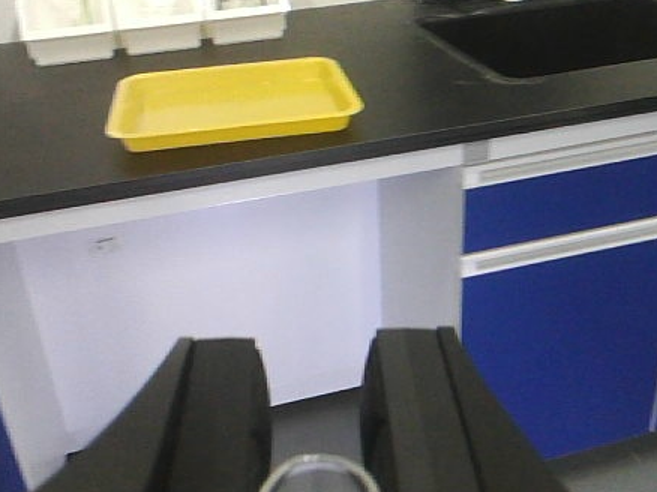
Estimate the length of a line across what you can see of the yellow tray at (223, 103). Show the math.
Physical span ≈ 33.4 cm
Opposite edges: (109, 116), (353, 89)
Span in pixels = √((353 - 109)² + (116 - 89)²) = 245 px
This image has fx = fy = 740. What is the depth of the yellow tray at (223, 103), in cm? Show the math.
Depth = focal length · physical span / span in pixels = 740 · 33.4 / 245 = 100.9 cm
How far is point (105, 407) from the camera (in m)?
1.475
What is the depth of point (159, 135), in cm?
93.7
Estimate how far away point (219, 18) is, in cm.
134.8
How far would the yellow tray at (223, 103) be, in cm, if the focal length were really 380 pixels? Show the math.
Depth = focal length · physical span / span in pixels = 380 · 33.4 / 245 = 51.8 cm
